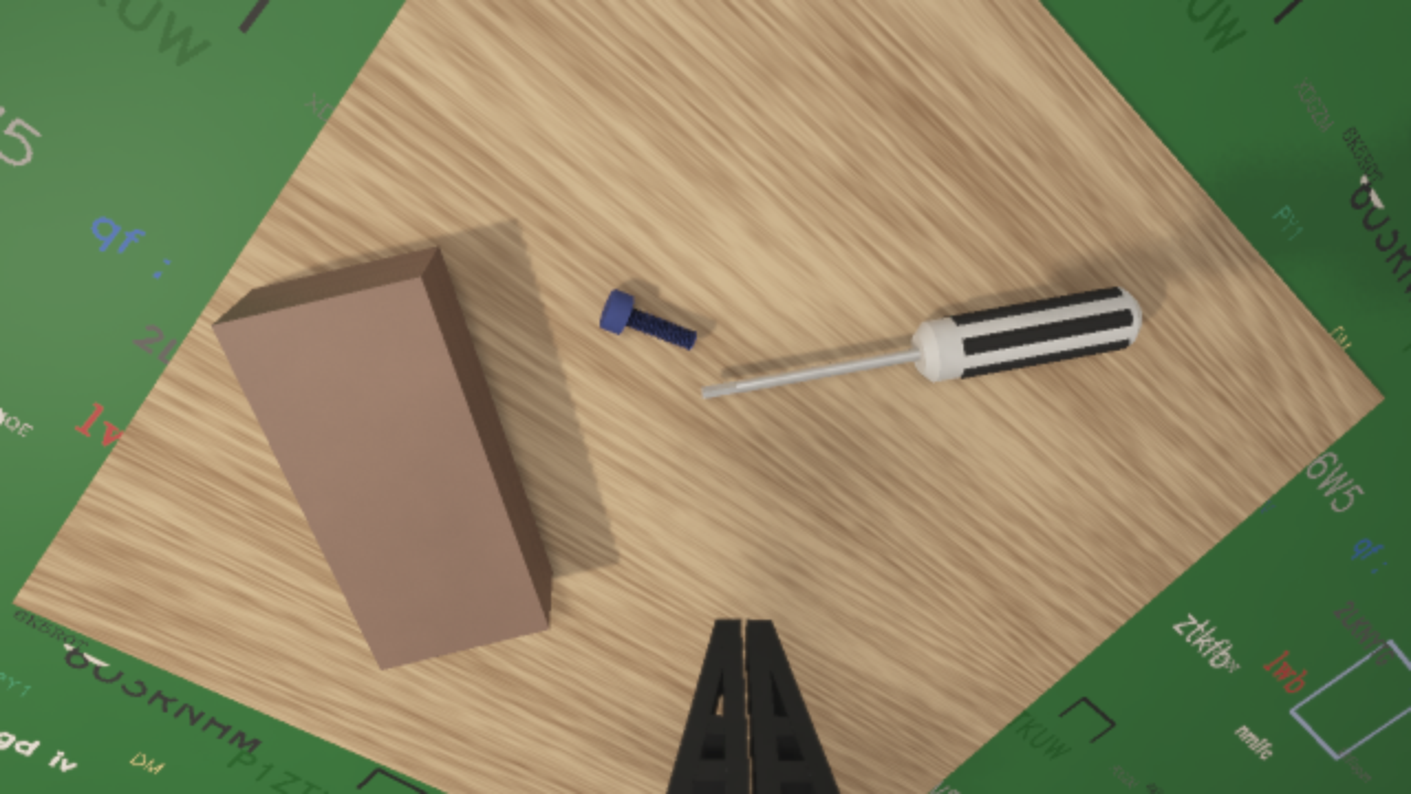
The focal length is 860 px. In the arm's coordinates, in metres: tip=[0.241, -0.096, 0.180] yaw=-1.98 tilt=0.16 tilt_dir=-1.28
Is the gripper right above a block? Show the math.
Block: at (395, 453)
Going straight down, the gripper lands at: (678, 369)
Gap right in the picture ≈ -0.075 m
Gap up in the picture ≈ -0.008 m
Picture right, in the arm's axes = (cos(yaw), sin(yaw)) = (cos(-1.98), sin(-1.98)) = (-0.398, -0.917)
Picture up, in the arm's axes = (-sin(yaw), cos(yaw)) = (0.917, -0.398)
Move = gap right × picture right + gap up × picture up = -0.075 × (-0.398, -0.917) + (-0.008) × (0.917, -0.398) = (0.023, 0.072) m
New position = tip + move = (0.241, -0.096) + (0.023, 0.072) = (0.264, -0.024) m
Length of the move = √(0.023² + 0.072²) = 0.076 m
Lined up (within 0.02 m)? 0.076 ≥ 0.02, so no
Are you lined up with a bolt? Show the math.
Bolt: at (642, 320)
Going straight down, the gripper lands at: (678, 369)
Gap right in the picture ≈ -0.011 m
Gap up in the picture ≈ 0.018 m
Picture right, in the arm's axes = (cos(yaw), sin(yaw)) = (cos(-1.98), sin(-1.98)) = (-0.398, -0.917)
Picture up, in the arm's axes = (-sin(yaw), cos(yaw)) = (0.917, -0.398)
Move = gap right × picture right + gap up × picture up = -0.011 × (-0.398, -0.917) + 0.018 × (0.917, -0.398) = (0.021, 0.003) m
New position = tip + move = (0.241, -0.096) + (0.021, 0.003) = (0.262, -0.093) m
Length of the move = √(0.021² + 0.003²) = 0.021 m
Lined up (within 0.02 m)? 0.021 ≥ 0.02, so no
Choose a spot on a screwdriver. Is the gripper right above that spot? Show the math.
Screwdriver: at (991, 340)
Going straight down, the gripper lands at: (678, 369)
Gap right in the picture ≈ 0.084 m
Gap up in the picture ≈ 0.015 m
Picture right, in the arm's axes = (cos(yaw), sin(yaw)) = (cos(-1.98), sin(-1.98)) = (-0.398, -0.917)
Picture up, in the arm's axes = (-sin(yaw), cos(yaw)) = (0.917, -0.398)
Move = gap right × picture right + gap up × picture up = 0.084 × (-0.398, -0.917) + 0.015 × (0.917, -0.398) = (-0.020, -0.083) m
New position = tip + move = (0.241, -0.096) + (-0.020, -0.083) = (0.221, -0.179) m
Length of the move = √((-0.020)² + (-0.083)²) = 0.085 m
Lined up (within 0.02 m)? 0.085 ≥ 0.02, so no
